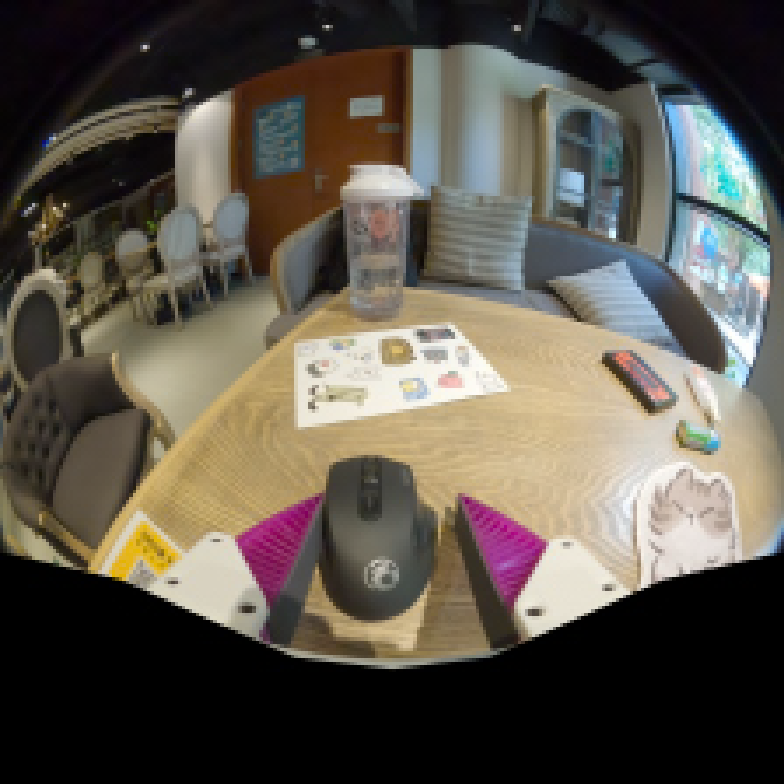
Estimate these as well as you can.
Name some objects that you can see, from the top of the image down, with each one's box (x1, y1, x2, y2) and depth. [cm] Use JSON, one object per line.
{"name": "clear plastic bottle", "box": [340, 164, 424, 322], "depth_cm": 31.4}
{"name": "striped cushion", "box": [424, 186, 532, 290], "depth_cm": 110.6}
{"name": "white chair", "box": [203, 192, 252, 298], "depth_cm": 226.6}
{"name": "gray sofa", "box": [266, 200, 728, 374], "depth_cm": 109.1}
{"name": "white chair", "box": [144, 206, 214, 329], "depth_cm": 175.5}
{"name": "striped cushion", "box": [550, 259, 676, 346], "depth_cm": 93.6}
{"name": "white sticker sheet", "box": [294, 322, 508, 430], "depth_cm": 32.6}
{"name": "black red box", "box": [602, 350, 679, 413], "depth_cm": 31.3}

